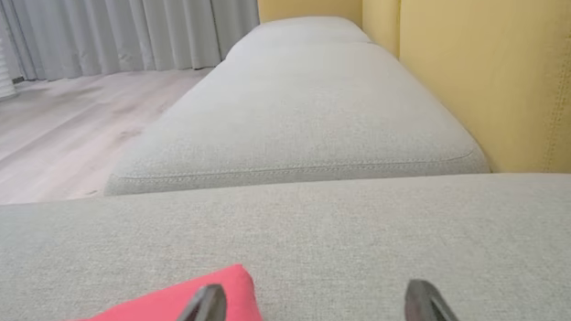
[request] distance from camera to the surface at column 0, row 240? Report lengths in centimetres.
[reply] 36.8 centimetres.
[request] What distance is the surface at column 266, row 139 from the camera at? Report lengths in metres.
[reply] 0.666 metres.
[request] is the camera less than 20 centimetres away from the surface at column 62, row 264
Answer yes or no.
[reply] No.
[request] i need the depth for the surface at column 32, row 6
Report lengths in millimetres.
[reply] 3700 millimetres.
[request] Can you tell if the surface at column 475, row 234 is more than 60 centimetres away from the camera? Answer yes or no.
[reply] No.
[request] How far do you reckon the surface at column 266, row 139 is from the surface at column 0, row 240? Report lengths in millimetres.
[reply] 373 millimetres.
